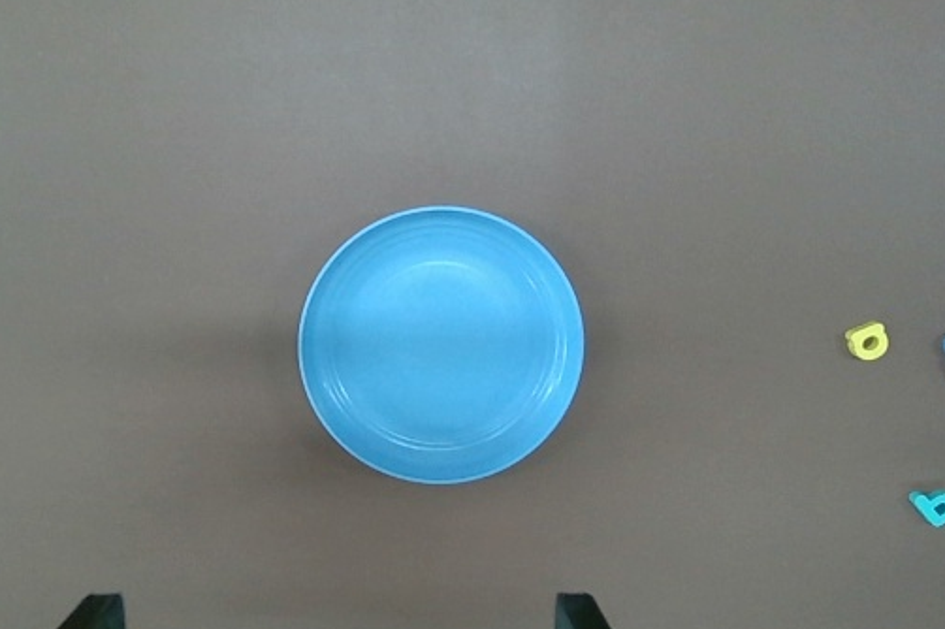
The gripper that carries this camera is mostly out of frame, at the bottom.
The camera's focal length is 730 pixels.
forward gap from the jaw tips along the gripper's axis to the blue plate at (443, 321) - 14in.
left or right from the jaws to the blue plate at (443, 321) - Right.
